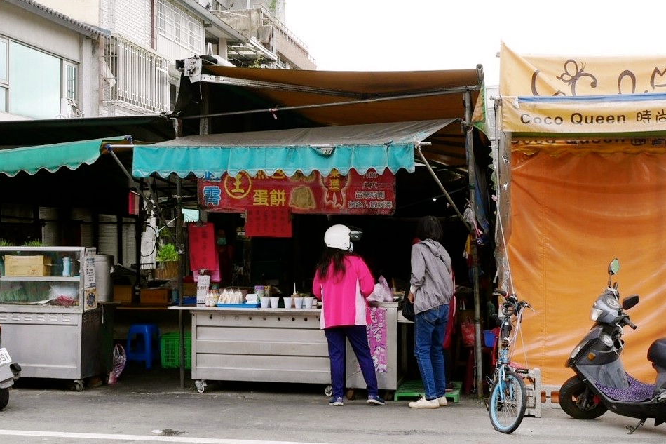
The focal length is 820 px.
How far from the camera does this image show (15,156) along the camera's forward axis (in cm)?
918

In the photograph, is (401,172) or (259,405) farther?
(401,172)

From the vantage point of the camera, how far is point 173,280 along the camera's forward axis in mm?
11352

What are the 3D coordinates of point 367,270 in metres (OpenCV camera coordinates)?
(0.35, 0.50, 8.43)

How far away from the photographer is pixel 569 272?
8854mm

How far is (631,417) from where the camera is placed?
296 inches

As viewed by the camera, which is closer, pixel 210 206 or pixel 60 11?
pixel 210 206

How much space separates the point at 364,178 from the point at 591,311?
2.73m

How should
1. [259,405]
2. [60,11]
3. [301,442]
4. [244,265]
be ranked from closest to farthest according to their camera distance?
[301,442]
[259,405]
[244,265]
[60,11]

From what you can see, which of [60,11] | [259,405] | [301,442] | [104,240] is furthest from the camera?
[60,11]

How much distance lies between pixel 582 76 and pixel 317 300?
3602mm

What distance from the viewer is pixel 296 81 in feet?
29.2

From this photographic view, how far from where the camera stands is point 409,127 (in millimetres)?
8694

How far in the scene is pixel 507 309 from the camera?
7552 millimetres

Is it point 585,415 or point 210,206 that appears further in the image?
point 210,206

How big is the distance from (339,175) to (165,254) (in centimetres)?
557

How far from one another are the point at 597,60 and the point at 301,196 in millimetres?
3453

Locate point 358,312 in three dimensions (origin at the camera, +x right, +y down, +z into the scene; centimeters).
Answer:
(26, 91, 829)

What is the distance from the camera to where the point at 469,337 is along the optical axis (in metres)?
9.20

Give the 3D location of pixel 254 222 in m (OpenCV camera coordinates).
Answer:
(-0.94, 0.00, 9.75)

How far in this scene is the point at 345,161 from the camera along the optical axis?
313 inches

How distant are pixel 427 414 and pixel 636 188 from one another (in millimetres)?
3327

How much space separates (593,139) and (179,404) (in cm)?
510
